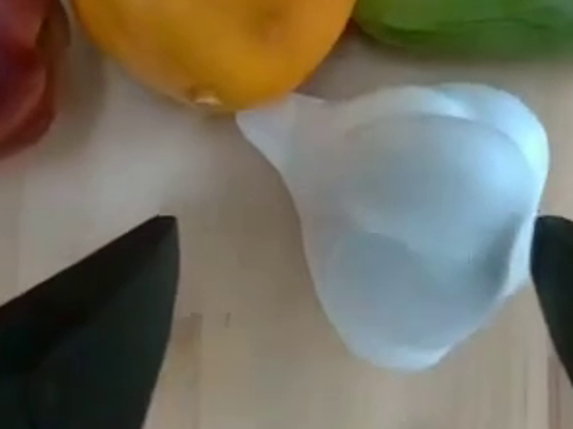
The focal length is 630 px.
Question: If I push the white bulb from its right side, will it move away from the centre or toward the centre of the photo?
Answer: Toward the centre

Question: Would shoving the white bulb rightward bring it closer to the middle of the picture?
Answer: No

